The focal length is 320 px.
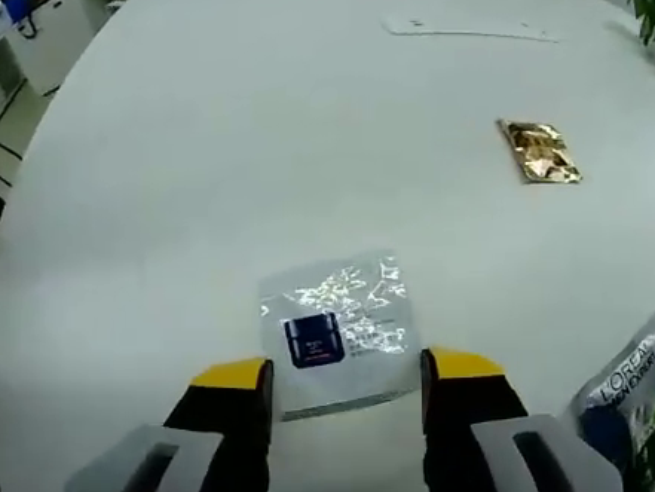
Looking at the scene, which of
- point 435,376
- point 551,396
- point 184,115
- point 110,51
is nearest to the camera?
point 435,376

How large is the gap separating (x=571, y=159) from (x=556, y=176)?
0.034 m

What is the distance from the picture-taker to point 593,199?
0.579 feet

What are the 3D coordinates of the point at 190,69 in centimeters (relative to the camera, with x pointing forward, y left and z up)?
(25.9, 14.1, 17.5)

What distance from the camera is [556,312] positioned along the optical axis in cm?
14.5

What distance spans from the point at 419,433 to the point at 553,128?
0.259m

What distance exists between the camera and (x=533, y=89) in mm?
234

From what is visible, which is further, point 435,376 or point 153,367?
point 153,367

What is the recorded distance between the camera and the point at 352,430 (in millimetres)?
130

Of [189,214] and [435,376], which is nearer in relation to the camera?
[435,376]

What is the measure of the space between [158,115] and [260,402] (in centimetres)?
25.1

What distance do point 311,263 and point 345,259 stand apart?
1.8 cm

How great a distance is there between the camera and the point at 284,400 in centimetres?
13.7

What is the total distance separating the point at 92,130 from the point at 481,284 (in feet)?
1.153

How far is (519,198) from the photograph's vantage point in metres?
0.180

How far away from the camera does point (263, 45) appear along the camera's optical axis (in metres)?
0.271

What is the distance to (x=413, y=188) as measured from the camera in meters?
0.186

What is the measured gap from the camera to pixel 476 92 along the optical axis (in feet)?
0.749

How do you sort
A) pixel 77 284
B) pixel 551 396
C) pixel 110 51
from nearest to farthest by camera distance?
pixel 551 396
pixel 77 284
pixel 110 51

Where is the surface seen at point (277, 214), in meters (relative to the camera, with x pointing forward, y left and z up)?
(0.181, 0.029, 0.018)

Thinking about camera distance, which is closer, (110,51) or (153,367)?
(153,367)

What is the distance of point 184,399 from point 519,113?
11.61 inches

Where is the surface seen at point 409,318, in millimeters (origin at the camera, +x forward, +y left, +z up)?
(152, -41, -37)
